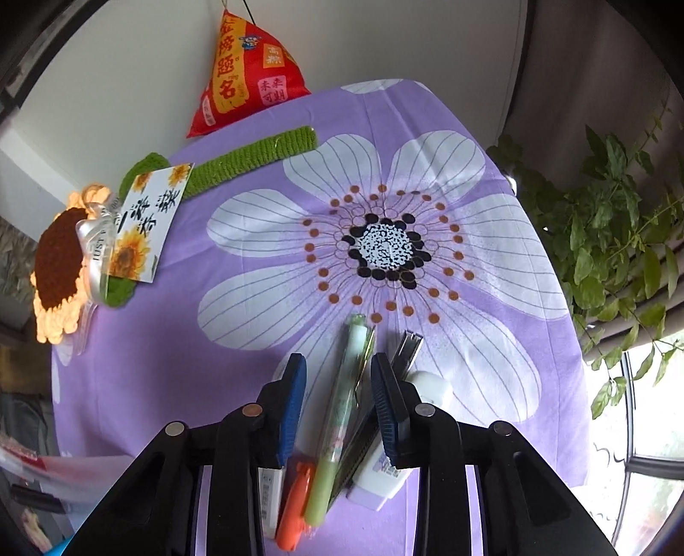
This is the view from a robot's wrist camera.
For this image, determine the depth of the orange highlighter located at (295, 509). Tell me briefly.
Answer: Somewhere near 10.4 cm.
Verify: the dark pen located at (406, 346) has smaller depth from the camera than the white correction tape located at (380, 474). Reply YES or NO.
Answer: NO.
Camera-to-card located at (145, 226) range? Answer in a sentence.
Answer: That's 17.3 cm.
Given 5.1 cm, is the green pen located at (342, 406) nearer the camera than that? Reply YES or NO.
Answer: NO.
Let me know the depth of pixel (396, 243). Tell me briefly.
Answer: Roughly 15.7 cm.
